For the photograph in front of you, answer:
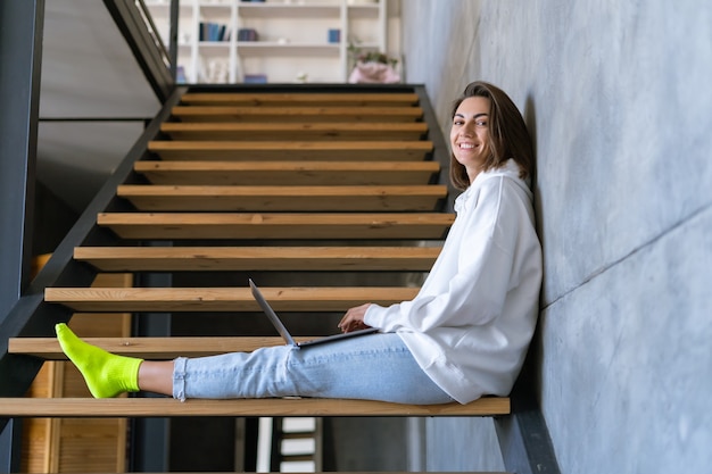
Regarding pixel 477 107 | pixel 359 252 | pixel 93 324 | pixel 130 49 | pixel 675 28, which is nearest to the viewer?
pixel 675 28

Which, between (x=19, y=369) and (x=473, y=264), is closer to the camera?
(x=473, y=264)

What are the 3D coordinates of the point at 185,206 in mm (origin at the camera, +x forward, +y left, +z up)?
(3309, 680, 123)

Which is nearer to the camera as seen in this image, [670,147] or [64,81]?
[670,147]

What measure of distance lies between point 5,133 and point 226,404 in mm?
1255

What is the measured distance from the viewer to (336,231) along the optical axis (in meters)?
2.98

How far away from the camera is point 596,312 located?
133 centimetres

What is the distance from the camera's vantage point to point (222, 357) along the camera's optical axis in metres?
1.73

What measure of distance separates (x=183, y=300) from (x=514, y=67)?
1.13m

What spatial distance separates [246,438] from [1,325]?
15.2 feet

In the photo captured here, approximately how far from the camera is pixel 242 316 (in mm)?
6688

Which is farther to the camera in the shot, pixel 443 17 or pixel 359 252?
pixel 443 17

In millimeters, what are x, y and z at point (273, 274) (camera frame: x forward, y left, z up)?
(6836, 681, -310)

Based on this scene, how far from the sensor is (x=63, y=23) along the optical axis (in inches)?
134

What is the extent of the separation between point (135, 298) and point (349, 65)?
5.15 metres

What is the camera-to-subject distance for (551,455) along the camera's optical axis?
5.27 ft

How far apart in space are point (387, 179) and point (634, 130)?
7.63 ft

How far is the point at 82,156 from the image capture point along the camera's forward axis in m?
4.89

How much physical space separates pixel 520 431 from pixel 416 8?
4225 mm

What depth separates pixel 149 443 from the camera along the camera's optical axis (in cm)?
467

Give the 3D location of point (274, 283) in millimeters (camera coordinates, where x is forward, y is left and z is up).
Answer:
(6746, 663, -380)

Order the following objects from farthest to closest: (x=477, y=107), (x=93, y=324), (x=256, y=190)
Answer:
(x=93, y=324) > (x=256, y=190) > (x=477, y=107)

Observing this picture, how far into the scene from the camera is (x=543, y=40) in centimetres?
174
